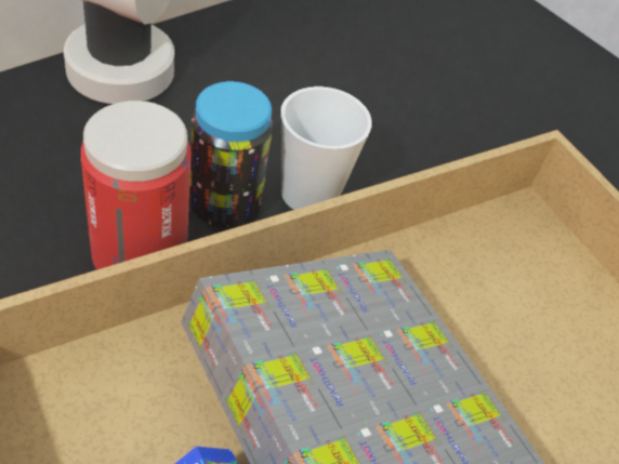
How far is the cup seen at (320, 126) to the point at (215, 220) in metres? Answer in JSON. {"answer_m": 0.141}
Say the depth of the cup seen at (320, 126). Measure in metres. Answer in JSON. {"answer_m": 0.761}
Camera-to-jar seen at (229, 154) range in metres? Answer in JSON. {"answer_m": 0.659}
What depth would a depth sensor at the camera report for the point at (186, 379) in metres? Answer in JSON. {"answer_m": 0.627}
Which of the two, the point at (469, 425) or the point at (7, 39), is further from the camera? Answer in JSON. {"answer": "point at (7, 39)"}
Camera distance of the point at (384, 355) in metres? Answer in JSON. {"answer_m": 0.586}
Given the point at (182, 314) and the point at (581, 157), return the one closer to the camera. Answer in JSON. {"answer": "point at (182, 314)"}
